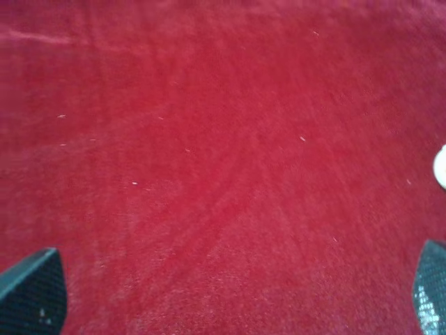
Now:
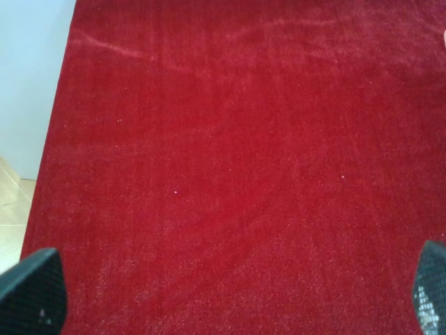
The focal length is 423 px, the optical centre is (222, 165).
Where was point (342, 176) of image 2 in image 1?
[302, 138]
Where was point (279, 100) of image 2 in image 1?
[227, 67]
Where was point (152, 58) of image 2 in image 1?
[83, 42]
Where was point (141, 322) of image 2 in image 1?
[121, 323]
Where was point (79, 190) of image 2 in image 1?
[31, 199]
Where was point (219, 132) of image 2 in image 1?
[170, 112]
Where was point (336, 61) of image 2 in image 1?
[278, 15]
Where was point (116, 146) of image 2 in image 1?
[63, 145]
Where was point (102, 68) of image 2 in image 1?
[32, 62]
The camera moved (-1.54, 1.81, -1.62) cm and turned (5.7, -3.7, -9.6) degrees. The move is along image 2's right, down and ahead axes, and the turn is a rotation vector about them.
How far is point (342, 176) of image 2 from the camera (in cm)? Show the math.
Match in image 1: (302, 138)
Lens distortion: small
With the camera's turn undone = (302, 138) rotated by (-5.7, 3.7, 9.6) degrees = (331, 196)
Shift in y = 196 − 176 = 20 px
Pixels from centre = 196 − 165 = 31 px
Depth = (focal length × move down − pixels from centre × move ahead) / shift = (423 × 1.81 − 31 × (-1.62)) / 20 = (765.63 − (-50.22)) / 20 = 815.85 / 20 = 40.8 cm
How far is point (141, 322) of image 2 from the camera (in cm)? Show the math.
Match in image 1: (121, 323)
Lens distortion: small
With the camera's turn undone = (121, 323) rotated by (-5.7, 3.7, 9.6) degrees = (117, 352)
Shift in y = 352 − 322 = 30 px
Pixels from centre = 352 − 165 = 187 px
Depth = (focal length × move down − pixels from centre × move ahead) / shift = (423 × 1.81 − 187 × (-1.62)) / 30 = (765.63 − (-302.94)) / 30 = 1068.57 / 30 = 35.6 cm
